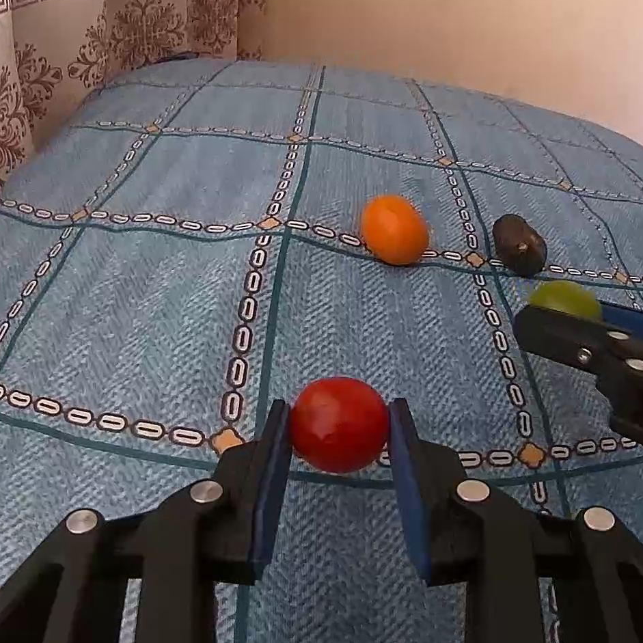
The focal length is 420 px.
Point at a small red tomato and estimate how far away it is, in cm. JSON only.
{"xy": [339, 424], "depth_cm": 10.8}
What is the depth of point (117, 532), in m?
0.07
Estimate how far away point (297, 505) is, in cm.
13.6
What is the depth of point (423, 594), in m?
0.12
